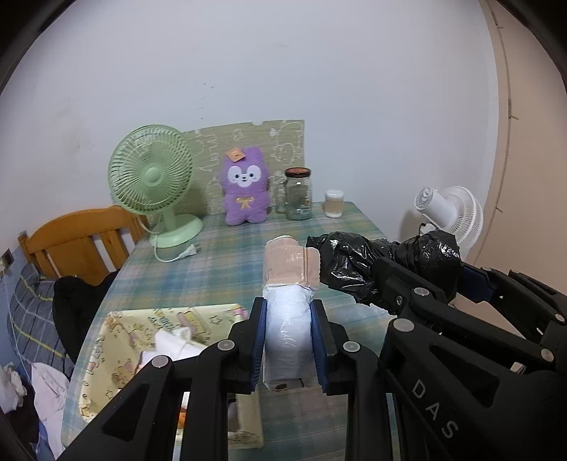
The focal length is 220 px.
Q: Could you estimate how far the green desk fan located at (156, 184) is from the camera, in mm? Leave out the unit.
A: 404
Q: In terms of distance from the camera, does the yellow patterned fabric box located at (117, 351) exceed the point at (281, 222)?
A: No.
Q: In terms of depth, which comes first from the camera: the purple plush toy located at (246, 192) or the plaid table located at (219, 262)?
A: plaid table
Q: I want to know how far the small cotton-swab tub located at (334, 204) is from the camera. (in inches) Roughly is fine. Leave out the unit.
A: 24
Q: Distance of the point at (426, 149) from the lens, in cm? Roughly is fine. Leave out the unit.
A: 66
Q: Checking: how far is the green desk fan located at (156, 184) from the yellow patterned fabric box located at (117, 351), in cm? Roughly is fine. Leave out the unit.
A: 35
